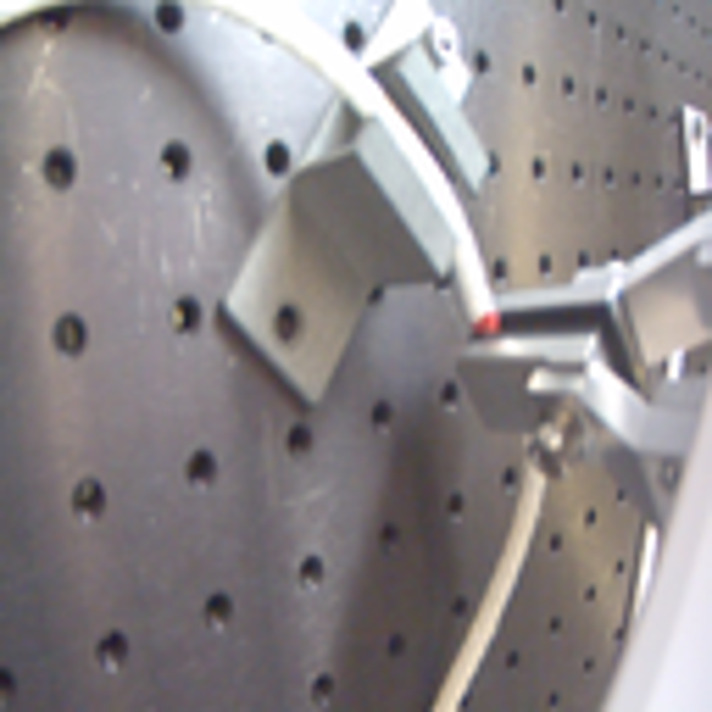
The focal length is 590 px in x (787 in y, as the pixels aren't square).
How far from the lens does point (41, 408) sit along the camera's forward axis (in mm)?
101

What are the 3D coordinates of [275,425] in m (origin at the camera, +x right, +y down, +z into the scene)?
(-0.019, 0.011, 0.131)

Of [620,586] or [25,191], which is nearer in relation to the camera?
[25,191]

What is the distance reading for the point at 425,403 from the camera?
15.8cm

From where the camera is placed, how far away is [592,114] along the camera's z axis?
20.9 cm

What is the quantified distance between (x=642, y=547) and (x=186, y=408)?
0.683 feet

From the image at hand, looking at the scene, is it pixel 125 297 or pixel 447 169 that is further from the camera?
pixel 447 169

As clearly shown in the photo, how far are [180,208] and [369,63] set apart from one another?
5.6 cm

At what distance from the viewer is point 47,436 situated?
0.332 feet

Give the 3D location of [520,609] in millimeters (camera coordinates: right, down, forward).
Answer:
(54, 64, 187)

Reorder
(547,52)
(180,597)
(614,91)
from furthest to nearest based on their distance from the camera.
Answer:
(614,91) > (547,52) > (180,597)

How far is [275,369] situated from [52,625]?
0.209 feet

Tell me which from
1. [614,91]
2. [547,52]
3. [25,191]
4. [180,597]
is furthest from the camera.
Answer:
[614,91]

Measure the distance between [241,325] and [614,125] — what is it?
17.6 centimetres

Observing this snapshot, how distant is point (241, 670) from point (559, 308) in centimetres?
9.3

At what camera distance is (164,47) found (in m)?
0.11

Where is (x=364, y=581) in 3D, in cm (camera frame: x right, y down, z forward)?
(0.1, 4.3, 14.7)

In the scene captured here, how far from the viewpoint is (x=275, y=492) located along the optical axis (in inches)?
5.18

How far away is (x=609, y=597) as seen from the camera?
224 mm

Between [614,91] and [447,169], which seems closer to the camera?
[447,169]

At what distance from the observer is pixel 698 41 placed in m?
0.28

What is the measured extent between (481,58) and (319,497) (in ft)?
0.38

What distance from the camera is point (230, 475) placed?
0.410ft
